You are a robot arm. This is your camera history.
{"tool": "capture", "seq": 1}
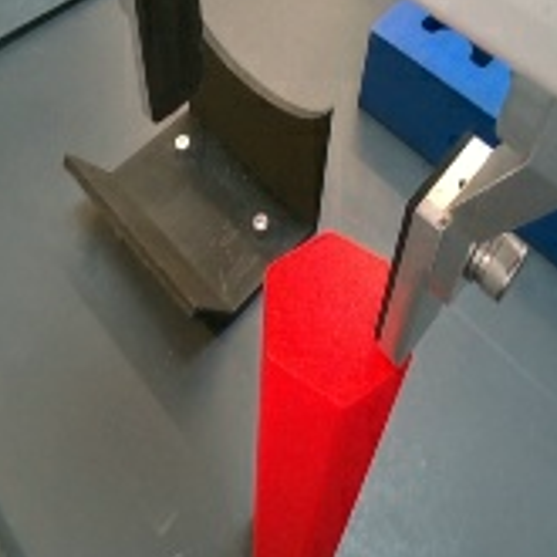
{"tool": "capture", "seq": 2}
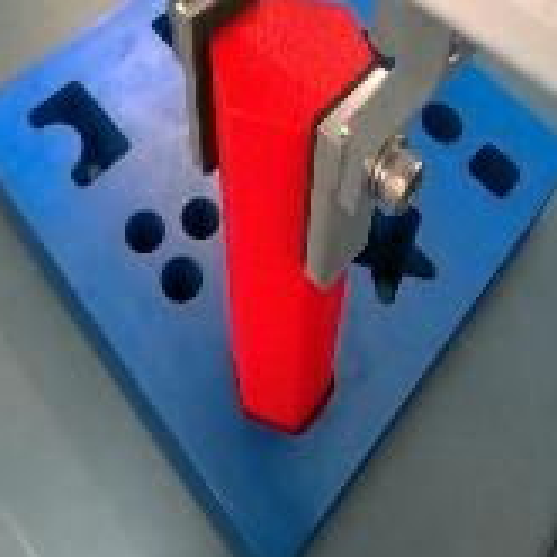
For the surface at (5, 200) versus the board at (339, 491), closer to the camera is the board at (339, 491).
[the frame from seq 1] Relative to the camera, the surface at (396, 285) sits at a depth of 120 mm.
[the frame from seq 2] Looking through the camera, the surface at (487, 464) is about 263 mm away.
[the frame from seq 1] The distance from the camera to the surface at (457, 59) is 352 mm.
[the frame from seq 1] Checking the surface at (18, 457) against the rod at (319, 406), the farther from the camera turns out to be the surface at (18, 457).
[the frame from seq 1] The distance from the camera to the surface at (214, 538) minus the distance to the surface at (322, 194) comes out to -107 mm.
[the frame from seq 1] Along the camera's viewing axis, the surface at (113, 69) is 409 mm out.
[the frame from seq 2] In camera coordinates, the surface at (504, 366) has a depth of 286 mm.
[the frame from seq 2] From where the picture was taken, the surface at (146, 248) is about 257 mm away.
